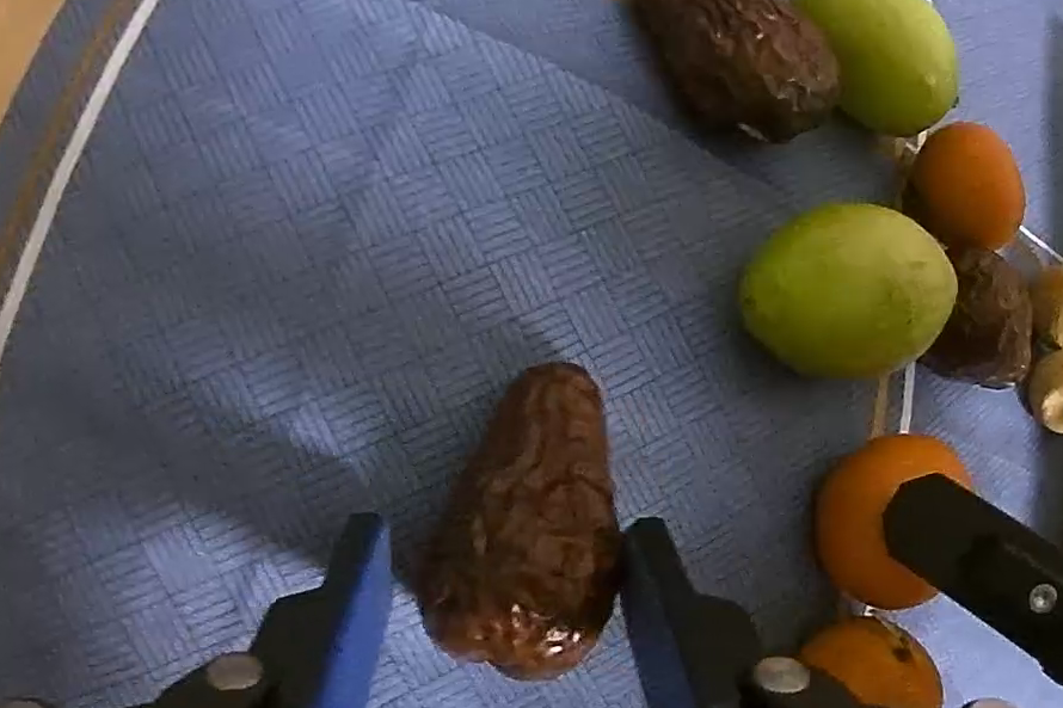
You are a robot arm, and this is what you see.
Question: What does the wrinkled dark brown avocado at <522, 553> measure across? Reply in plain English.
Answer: Roughly 2.9 cm.

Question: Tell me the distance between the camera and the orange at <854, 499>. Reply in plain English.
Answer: It's 14.1 cm away.

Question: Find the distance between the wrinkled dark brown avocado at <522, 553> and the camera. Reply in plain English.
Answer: Depth: 10.9 cm.

